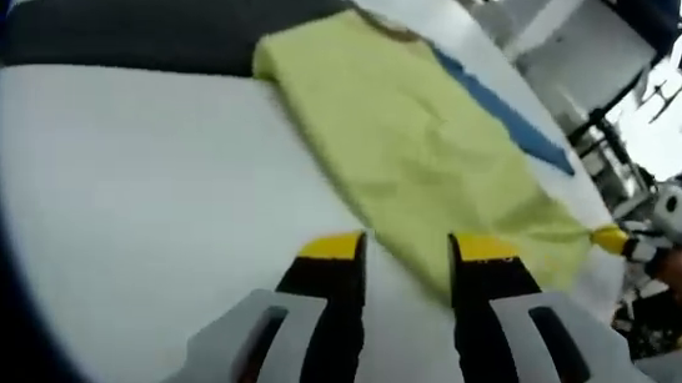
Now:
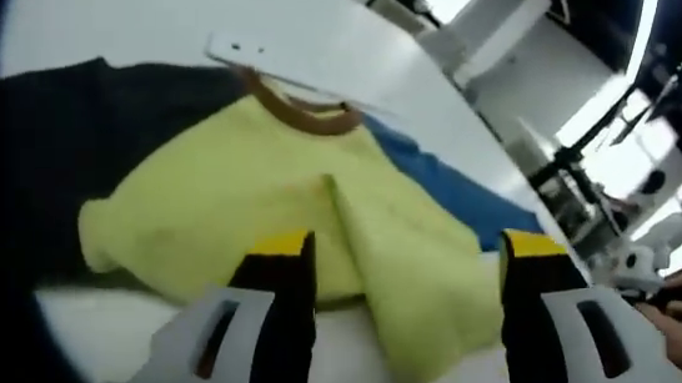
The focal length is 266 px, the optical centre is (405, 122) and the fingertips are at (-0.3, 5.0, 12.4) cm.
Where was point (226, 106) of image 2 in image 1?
[338, 13]
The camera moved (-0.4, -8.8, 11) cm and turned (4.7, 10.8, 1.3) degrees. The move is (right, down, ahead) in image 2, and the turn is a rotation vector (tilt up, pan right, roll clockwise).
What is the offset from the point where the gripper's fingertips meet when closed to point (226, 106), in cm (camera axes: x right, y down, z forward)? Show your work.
Same point in image 1: (338, 13)
Lens distortion: too large to triangulate
Estimated depth ~ 15.7 cm
Right of the camera ~ -12.6 cm
Down from the camera ~ -1.1 cm
Offset = (right, down, depth) - fingertips = (-12.6, -1.1, 15.7) - (-0.3, 5.0, 12.4) = (-12.3, -6.1, 3.3) cm
Between the fingers? no
